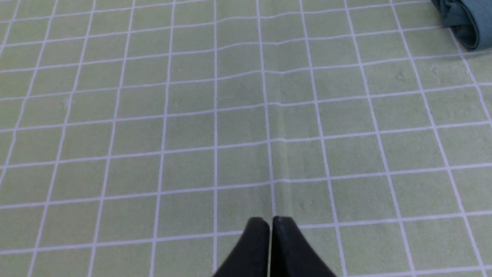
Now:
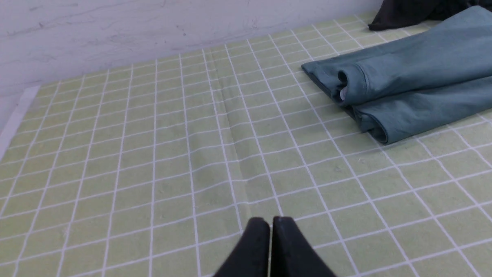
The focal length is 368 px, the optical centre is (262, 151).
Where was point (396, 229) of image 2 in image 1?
[457, 171]
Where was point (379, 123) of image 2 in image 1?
[473, 20]
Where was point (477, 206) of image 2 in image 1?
out of view
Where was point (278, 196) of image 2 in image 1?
[319, 102]
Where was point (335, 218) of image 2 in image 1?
[385, 143]
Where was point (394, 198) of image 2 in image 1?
[465, 129]
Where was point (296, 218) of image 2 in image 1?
[336, 135]
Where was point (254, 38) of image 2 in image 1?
out of view
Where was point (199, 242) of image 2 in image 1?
[219, 145]
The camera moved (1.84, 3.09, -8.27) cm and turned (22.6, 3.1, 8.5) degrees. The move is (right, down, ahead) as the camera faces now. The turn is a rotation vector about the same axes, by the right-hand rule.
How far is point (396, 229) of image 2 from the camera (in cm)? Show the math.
Match in image 1: (457, 171)
Lens distortion: small
Corrected for the turn = (457, 171) rotated by (-22.6, -3.1, -8.5) degrees = (460, 293)
Shift in x = 460 - 396 = 64 px
Pixels from centre = 460 - 262 = 198 px
Depth = (focal length · move right - pixels from centre · move ahead) / shift = (368 · 1.84 - 198 · (-8.27)) / 64 = (677.12 - (-1637.46)) / 64 = 2314.58 / 64 = 36.2 cm
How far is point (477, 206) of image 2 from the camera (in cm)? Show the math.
Match in image 1: out of view, so can't triangulate
Estimated depth ≈ 36.9 cm
